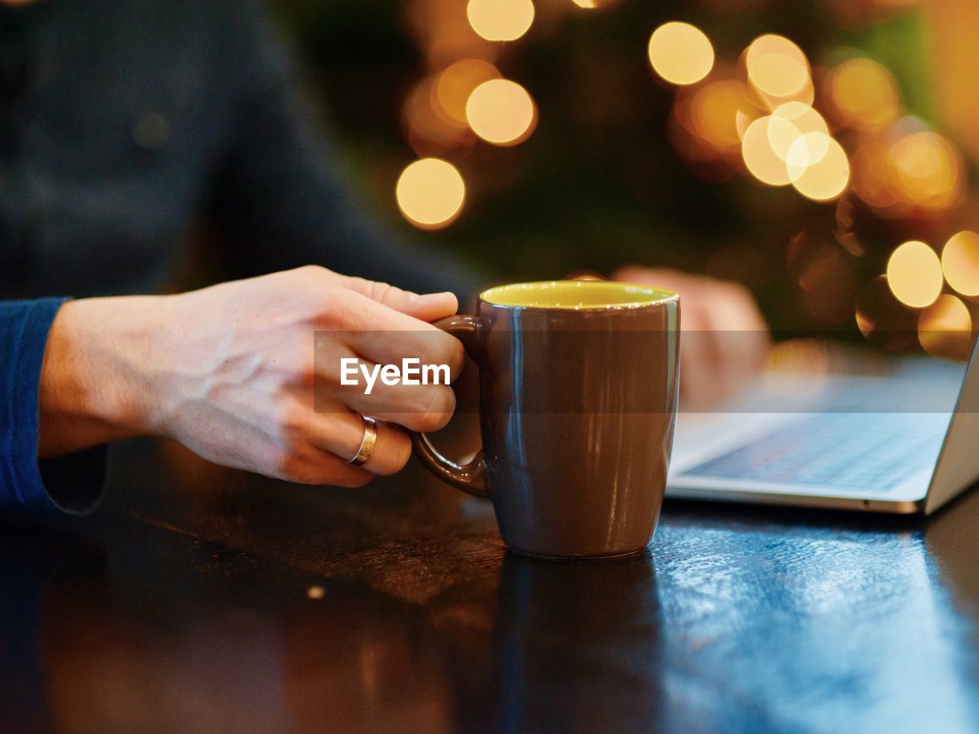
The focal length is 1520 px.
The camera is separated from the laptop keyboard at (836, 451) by 30.1 inches.
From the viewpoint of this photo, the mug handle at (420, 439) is 25.4 inches away.
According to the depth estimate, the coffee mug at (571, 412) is 23.9 inches from the camera.
